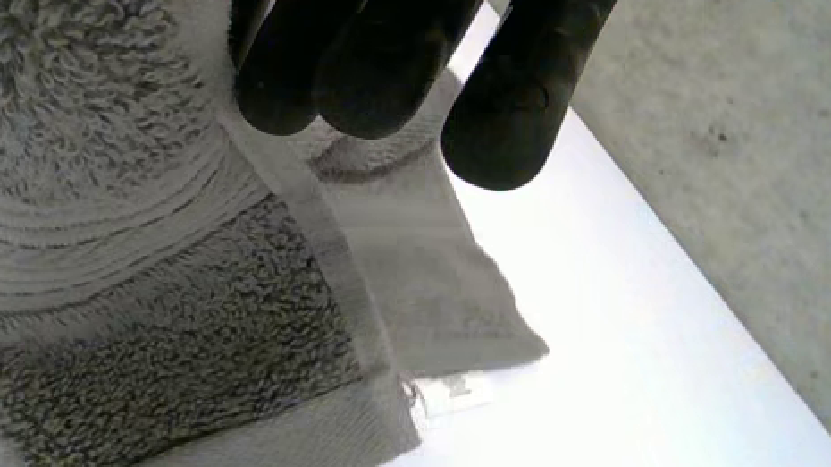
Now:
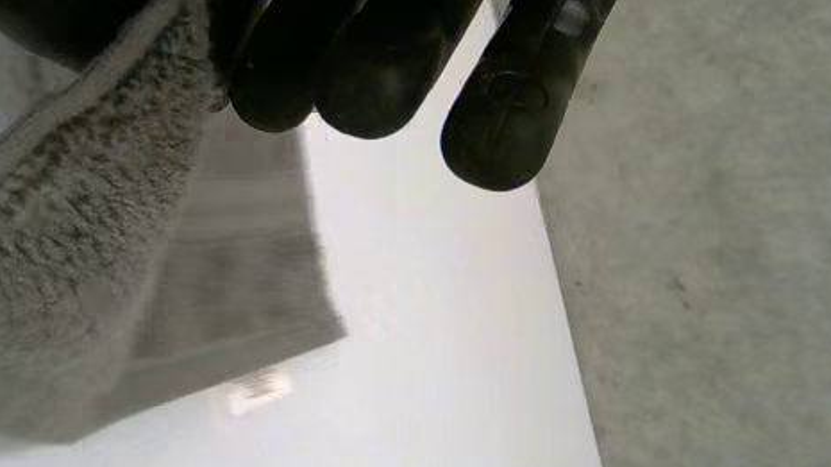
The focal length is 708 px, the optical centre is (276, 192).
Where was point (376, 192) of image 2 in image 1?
[555, 374]
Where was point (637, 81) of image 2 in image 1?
[776, 114]
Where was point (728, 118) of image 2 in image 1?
out of view
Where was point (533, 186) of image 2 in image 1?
[699, 274]
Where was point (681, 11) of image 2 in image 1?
[796, 20]
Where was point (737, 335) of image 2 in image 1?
out of view
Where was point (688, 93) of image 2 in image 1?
out of view
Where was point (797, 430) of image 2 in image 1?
out of view
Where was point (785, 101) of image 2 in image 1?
out of view
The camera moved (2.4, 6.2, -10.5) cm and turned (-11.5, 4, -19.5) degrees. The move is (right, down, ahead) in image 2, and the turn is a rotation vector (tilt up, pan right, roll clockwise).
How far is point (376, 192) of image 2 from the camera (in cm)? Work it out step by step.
Match in image 1: (555, 374)
Lens distortion: small
With the camera's turn undone = (555, 374) rotated by (11.5, -4, 19.5) degrees = (442, 297)
Disparity in y = 297 - 192 = 105 px
Pixels from centre = 297 - 192 = 105 px
Depth = (focal length × move down - pixels from centre × move ahead) / disparity = (708 × 6.2 - 105 × (-10.5)) / 105 = (4389.6 - (-1102.5)) / 105 = 5492.1 / 105 = 52.3 cm
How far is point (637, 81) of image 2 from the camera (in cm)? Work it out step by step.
Match in image 1: (776, 114)
Lens distortion: small
With the camera's turn undone = (776, 114) rotated by (11.5, -4, 19.5) degrees = (735, 137)
Disparity in x = 735 - 637 = 98 px
Pixels from centre = 735 - 276 = 459 px
Depth = (focal length × move right - pixels from centre × move ahead) / disparity = (708 × 2.4 - 459 × (-10.5)) / 98 = (1699.2 - (-4819.5)) / 98 = 6518.7 / 98 = 66.5 cm
